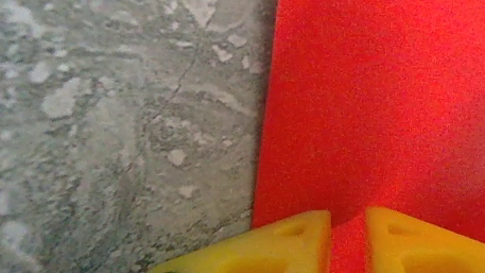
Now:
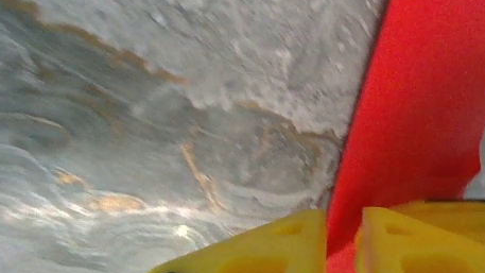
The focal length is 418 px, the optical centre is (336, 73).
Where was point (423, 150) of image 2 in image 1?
hidden
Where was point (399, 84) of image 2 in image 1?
[338, 165]
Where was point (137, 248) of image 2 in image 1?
out of view
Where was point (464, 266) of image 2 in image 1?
on the gripper
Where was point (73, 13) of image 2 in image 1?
out of view
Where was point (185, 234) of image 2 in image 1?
out of view
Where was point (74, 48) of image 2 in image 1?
out of view
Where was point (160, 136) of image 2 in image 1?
out of view
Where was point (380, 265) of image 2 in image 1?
on the gripper
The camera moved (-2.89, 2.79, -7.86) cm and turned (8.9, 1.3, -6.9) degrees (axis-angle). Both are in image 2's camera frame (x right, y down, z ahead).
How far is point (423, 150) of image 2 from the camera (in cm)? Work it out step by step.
Match in image 1: hidden, so can't triangulate
Depth by eye ≈ 18.5 cm
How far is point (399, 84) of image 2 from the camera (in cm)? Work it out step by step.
Match in image 1: (338, 165)
Lens distortion: small
Corrected for the turn = (338, 165) rotated by (-8.9, -1.3, 6.9) degrees = (313, 235)
Shift in y = 235 - 84 = 151 px
Pixels from centre = 235 - 73 = 162 px
Depth = (focal length * move down - pixels from centre * move ahead) / shift = (418 * 2.79 - 162 * (-7.86)) / 151 = (1166.22 - (-1273.32)) / 151 = 2439.54 / 151 = 16.2 cm
